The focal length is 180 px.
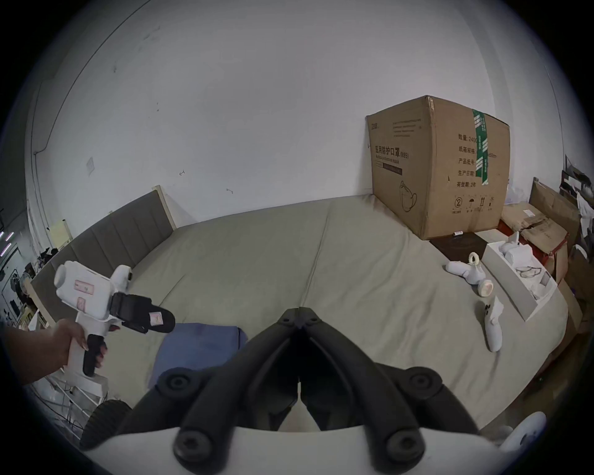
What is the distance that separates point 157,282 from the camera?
58.3 cm

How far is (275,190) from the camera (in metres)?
1.094

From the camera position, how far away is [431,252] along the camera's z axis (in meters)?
0.469

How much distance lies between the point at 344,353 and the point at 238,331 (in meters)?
0.369

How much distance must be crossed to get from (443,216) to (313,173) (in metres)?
0.765

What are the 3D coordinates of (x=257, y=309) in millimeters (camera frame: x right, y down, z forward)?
(-99, 181, 415)

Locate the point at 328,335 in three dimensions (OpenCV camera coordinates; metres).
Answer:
(0.015, 0.048, 0.077)

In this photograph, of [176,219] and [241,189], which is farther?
[176,219]

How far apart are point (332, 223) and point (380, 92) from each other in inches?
35.04

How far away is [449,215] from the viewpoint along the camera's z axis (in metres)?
0.482

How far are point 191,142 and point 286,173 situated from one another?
0.696 metres

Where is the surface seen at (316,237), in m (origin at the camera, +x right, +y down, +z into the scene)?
(0.077, -0.002, 0.682)

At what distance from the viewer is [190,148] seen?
37.32 inches

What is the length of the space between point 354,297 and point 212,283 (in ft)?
1.463

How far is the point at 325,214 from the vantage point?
867mm

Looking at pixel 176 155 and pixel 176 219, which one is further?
pixel 176 219

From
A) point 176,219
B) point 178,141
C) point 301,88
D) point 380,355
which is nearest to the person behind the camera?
point 380,355

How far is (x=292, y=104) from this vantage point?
82.9 centimetres

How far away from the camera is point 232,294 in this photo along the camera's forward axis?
1.561 feet

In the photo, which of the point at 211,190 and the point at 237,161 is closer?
the point at 237,161

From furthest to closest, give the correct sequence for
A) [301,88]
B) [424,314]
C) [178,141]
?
[178,141] > [301,88] > [424,314]

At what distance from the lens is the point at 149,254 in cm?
86.3

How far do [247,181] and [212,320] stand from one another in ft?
2.944
